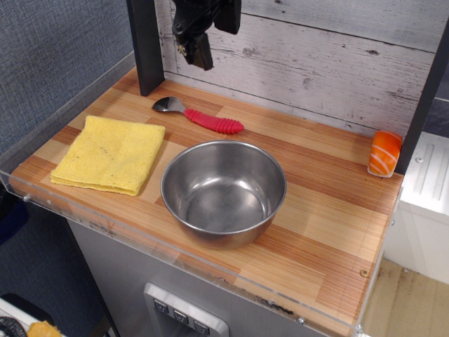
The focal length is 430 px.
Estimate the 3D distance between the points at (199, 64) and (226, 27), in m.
0.06
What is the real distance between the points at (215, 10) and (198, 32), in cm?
3.7
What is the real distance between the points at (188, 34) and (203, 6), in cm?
2.8
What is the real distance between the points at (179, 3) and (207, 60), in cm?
5.8
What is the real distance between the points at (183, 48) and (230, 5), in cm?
7.7
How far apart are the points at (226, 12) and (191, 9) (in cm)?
6.3
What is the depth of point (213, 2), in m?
0.38
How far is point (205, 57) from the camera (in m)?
0.40
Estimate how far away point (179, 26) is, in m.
0.37
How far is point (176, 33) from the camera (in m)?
0.37
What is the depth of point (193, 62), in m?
0.43
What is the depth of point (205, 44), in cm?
39.4
